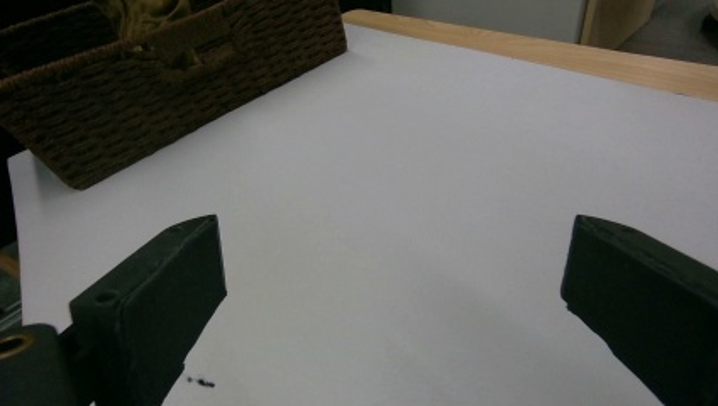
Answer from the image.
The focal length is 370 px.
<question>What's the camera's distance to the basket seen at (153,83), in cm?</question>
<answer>37.9</answer>
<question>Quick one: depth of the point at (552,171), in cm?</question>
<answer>26.9</answer>
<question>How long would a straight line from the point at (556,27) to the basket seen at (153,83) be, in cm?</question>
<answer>143.1</answer>
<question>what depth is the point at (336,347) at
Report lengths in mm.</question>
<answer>207</answer>
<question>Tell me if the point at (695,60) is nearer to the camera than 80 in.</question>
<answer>yes</answer>
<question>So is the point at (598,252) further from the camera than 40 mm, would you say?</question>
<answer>yes</answer>
